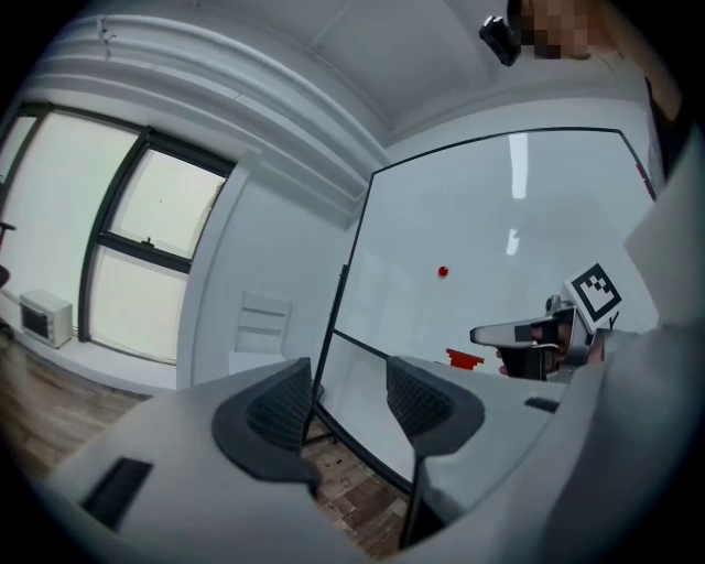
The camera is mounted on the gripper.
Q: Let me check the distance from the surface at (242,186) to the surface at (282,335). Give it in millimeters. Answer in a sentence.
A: The estimated distance from the surface at (282,335) to the surface at (242,186) is 1118 millimeters.
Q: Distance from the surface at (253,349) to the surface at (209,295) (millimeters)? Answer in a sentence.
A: The surface at (209,295) and the surface at (253,349) sit about 487 millimeters from each other.
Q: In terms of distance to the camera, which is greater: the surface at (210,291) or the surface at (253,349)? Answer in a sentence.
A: Ranking the surface at (210,291) and the surface at (253,349) by depth, the farther comes out as the surface at (253,349).
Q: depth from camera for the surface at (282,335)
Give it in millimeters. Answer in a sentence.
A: From the viewpoint of this photo, the surface at (282,335) is 1203 millimeters away.
